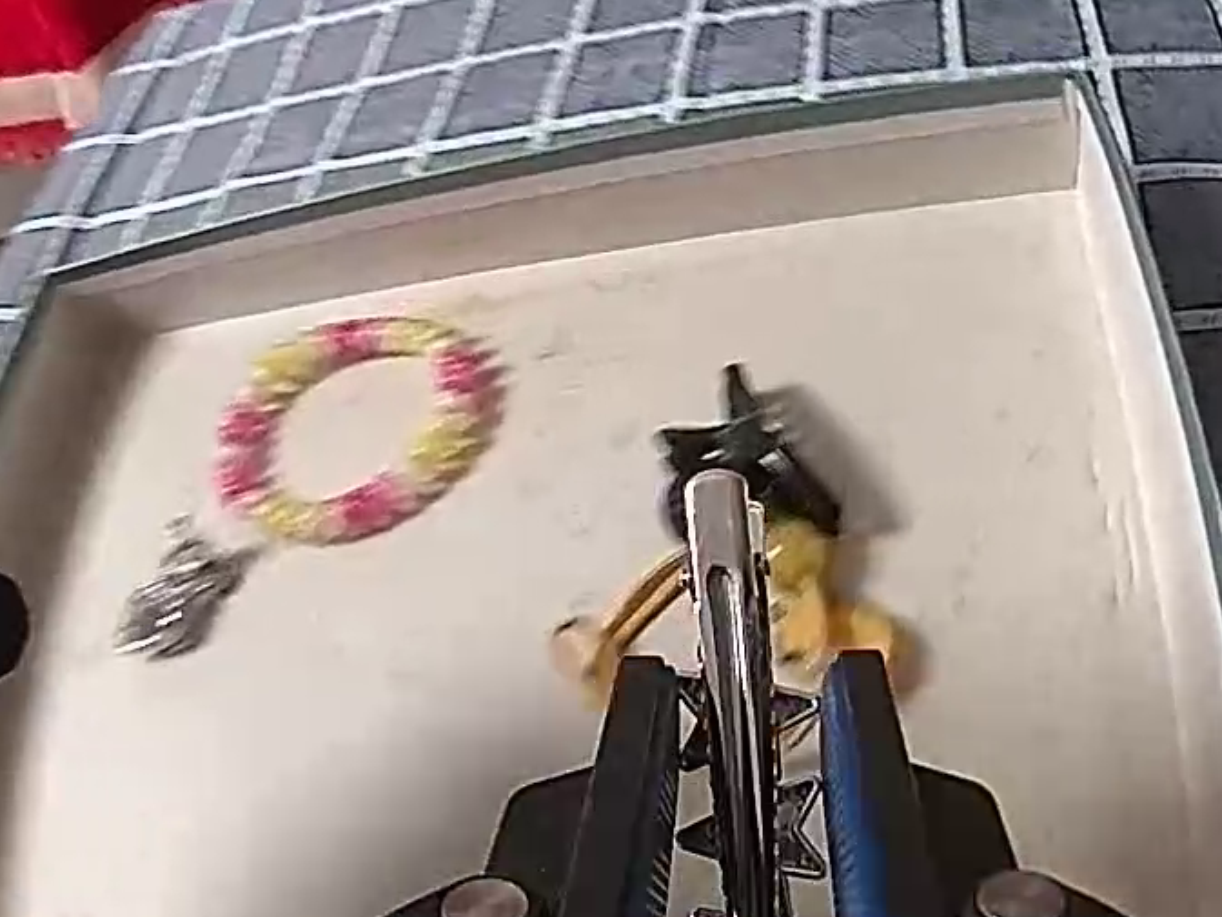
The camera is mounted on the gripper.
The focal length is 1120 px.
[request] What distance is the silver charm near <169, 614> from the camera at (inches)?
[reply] 9.5 inches
